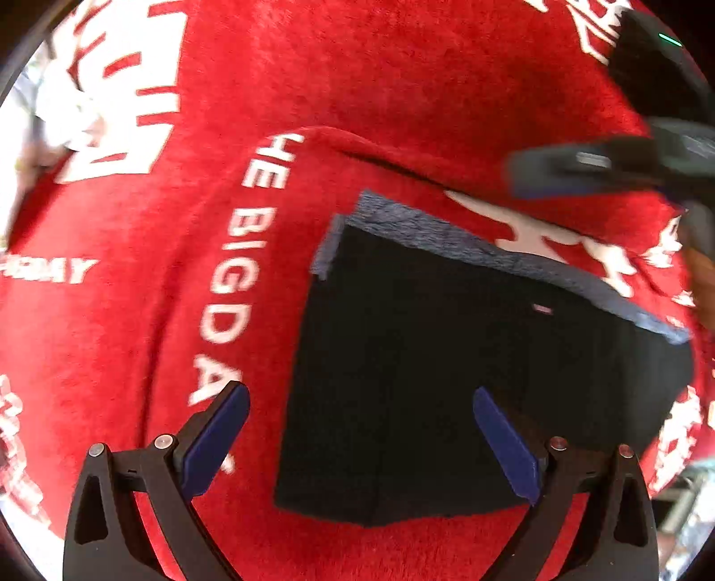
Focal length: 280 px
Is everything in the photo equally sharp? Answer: No, the middle is fairly clear, but the edges and the dark object at the upper right look blurry.
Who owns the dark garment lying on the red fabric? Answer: Can't tell from the photo.
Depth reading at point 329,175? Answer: Point 329,175 is at a depth of 21.2 centimetres.
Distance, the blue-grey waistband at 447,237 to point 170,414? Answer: The 3D distance between the blue-grey waistband at 447,237 and point 170,414 comes to 22.6 centimetres.
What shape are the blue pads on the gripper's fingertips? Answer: They are flat, elongated pads with rounded ends.
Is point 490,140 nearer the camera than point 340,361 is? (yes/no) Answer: No.
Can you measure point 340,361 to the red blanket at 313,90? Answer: From point 340,361 to the red blanket at 313,90 it is 22.0 centimetres.
